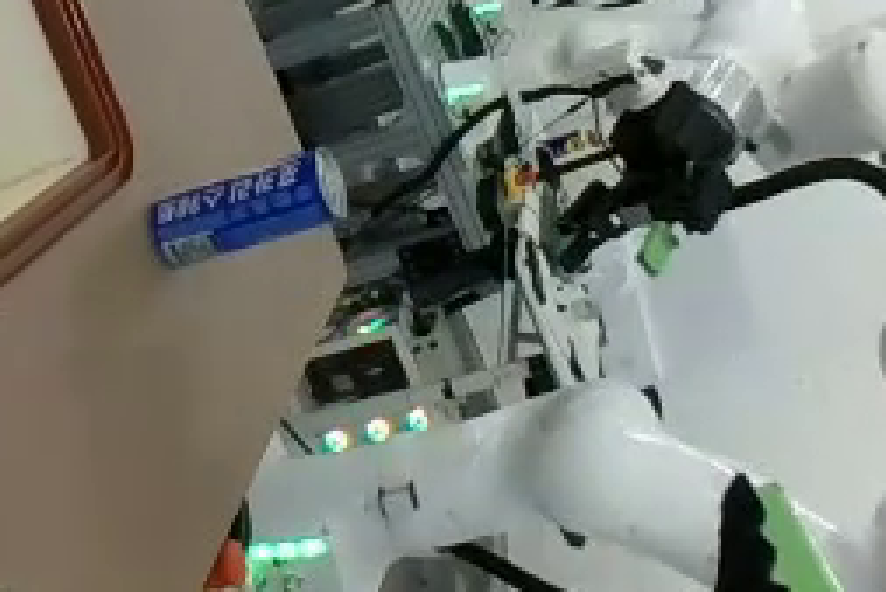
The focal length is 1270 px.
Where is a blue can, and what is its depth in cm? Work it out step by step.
Position in the image: (267, 204)
Opposite edges: (154, 241), (341, 181)
Span in pixels = √((341 - 154)² + (241 - 181)²) = 196 px
True span ≈ 13.5 cm
Distance from the camera = focal length × true span / span in pixels = 1270 × 13.5 / 196 = 87.5 cm
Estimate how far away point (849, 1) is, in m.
4.07
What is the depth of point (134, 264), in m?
0.84
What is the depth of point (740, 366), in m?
4.35
